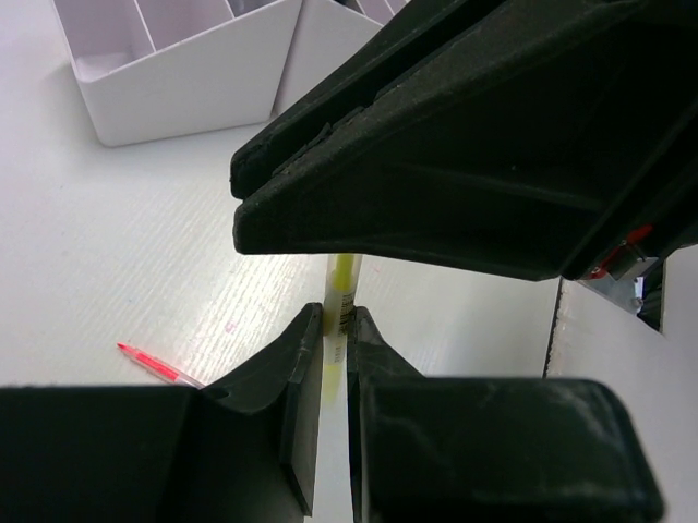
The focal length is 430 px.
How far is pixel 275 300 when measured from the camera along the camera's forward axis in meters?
0.326

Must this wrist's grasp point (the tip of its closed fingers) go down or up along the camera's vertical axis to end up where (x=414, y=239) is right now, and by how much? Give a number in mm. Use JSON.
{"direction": "up", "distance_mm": 23}

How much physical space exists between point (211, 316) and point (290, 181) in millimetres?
247

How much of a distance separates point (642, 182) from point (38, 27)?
446 mm

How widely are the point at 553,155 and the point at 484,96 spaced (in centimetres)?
2.5

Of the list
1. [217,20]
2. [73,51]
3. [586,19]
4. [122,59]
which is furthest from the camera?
[122,59]

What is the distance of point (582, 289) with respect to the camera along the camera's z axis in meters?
0.430

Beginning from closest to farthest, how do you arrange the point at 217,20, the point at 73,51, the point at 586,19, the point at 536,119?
the point at 586,19
the point at 536,119
the point at 217,20
the point at 73,51

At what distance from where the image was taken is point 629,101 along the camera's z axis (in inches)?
3.14

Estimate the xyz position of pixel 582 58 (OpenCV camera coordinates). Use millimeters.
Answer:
(41, -37, 75)

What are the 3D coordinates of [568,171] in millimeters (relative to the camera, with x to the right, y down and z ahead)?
(47, -21, 92)

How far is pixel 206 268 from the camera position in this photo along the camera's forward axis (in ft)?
1.045

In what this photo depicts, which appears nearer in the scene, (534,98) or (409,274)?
(534,98)

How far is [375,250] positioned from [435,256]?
0.014 metres

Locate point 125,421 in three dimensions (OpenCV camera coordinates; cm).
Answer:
(-1.8, 1.2, 3.3)

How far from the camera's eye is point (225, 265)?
0.324m

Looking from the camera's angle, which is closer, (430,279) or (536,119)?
(536,119)

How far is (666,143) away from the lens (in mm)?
77

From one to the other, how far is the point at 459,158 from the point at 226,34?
0.821 feet

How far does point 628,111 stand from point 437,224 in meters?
0.043

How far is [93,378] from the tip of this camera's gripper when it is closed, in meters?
0.207

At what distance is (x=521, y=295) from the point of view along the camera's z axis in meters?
0.406

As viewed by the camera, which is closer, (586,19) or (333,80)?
(586,19)

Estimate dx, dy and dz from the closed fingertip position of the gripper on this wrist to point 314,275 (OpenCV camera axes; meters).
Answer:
(-0.024, -0.010, 0.195)

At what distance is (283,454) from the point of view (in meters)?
0.064

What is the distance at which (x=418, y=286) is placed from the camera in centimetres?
37.3

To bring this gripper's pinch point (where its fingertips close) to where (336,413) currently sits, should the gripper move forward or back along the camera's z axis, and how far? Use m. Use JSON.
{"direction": "forward", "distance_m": 0.160}
